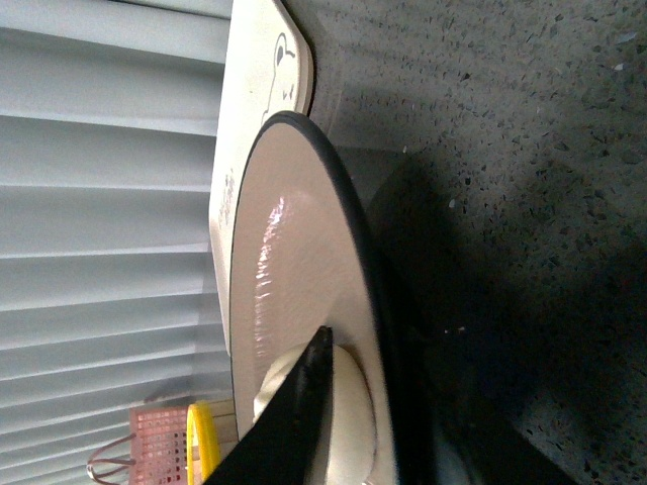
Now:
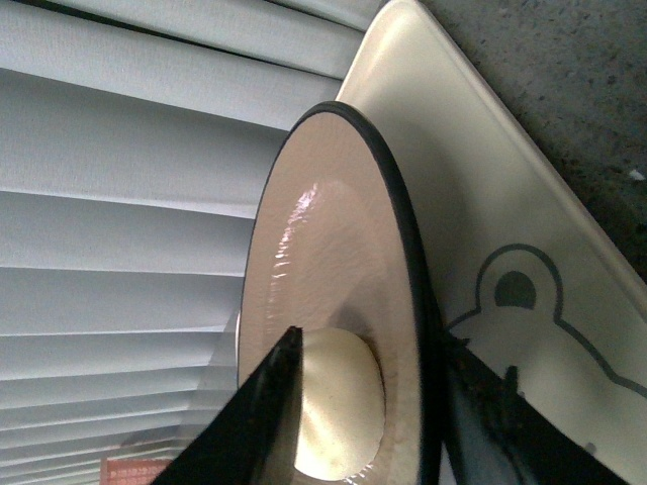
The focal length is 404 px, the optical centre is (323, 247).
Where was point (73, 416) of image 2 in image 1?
[98, 360]
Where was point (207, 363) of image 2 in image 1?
[201, 290]
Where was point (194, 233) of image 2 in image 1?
[168, 150]
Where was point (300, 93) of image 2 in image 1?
[212, 23]
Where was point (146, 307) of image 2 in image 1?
[142, 226]
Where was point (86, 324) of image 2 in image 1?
[100, 244]
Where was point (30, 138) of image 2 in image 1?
[54, 76]
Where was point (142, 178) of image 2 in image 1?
[125, 98]
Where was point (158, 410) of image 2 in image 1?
[168, 353]
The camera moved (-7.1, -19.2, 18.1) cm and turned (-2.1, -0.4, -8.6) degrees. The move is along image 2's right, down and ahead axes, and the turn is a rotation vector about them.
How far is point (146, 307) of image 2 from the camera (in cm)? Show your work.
Match in image 1: (142, 226)
Lens distortion: small
With the camera's turn undone = (142, 226) rotated by (2.1, 0.4, 8.6) degrees = (151, 185)
Disparity in y = 185 - 307 = -122 px
Pixels from centre = 185 - 247 = -62 px
Depth = (focal length * move down - pixels from centre * move ahead) / disparity = (404 * (-19.2) - (-62) * 18.1) / (-122) = (-7756.8 - (-1122.2)) / (-122) = -6634.6 / (-122) = 54.4 cm
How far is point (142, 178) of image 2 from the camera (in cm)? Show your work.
Match in image 1: (125, 98)
Lens distortion: small
With the camera's turn undone = (125, 98) rotated by (2.1, 0.4, 8.6) degrees = (151, 53)
Disparity in y = 53 - 178 = -125 px
Pixels from centre = 53 - 247 = -194 px
Depth = (focal length * move down - pixels from centre * move ahead) / disparity = (404 * (-19.2) - (-194) * 18.1) / (-125) = (-7756.8 - (-3511.4)) / (-125) = -4245.4 / (-125) = 34.0 cm
